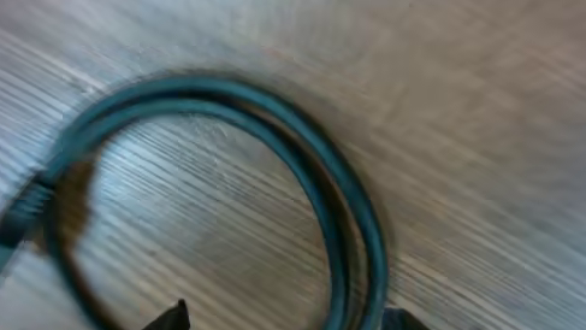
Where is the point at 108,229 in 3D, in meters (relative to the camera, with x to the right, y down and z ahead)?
(-0.064, 0.023, 0.134)

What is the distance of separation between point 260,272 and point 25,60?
102 millimetres

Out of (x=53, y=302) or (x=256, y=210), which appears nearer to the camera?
(x=256, y=210)

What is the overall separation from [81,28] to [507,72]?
120mm

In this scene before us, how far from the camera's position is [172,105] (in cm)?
11.5

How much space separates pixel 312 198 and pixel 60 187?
0.090 m

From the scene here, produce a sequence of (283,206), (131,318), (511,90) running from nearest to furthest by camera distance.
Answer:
(511,90) < (283,206) < (131,318)

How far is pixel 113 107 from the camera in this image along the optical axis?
0.121 meters

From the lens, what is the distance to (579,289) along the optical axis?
0.103 metres

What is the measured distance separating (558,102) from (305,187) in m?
0.066

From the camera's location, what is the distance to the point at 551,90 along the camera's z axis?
0.094m

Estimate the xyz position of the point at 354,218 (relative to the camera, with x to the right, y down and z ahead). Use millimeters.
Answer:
(17, 15, 111)

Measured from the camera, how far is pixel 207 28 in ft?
0.361

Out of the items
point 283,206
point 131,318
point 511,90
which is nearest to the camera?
point 511,90

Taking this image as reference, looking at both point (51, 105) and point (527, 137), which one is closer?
point (527, 137)

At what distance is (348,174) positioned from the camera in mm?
107

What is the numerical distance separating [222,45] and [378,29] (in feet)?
0.140

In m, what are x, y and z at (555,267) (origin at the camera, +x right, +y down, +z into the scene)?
(0.070, 0.028, 0.103)

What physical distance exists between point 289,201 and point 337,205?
0.047 ft

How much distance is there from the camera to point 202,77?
4.45 inches

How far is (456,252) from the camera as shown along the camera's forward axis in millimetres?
108

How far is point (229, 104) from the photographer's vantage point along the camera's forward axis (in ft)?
0.367

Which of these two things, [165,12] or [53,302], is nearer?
[165,12]
